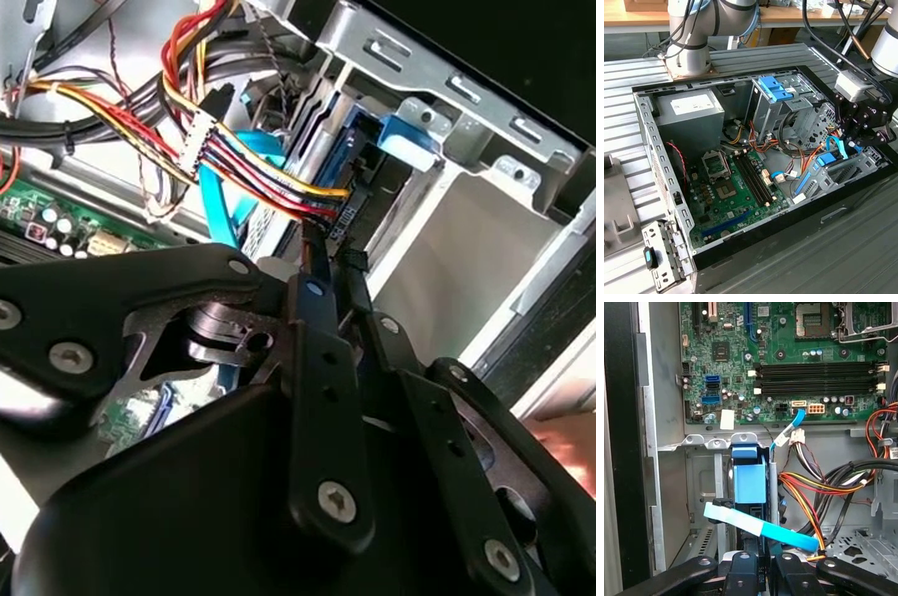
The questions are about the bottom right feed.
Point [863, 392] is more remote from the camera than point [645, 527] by 0.150 meters.
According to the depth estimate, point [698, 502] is 0.329 meters from the camera.
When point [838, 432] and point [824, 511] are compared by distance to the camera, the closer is point [824, 511].
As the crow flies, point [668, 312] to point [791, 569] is 0.279 meters.
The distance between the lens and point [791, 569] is 0.099 meters.
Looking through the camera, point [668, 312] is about 0.262 meters away.
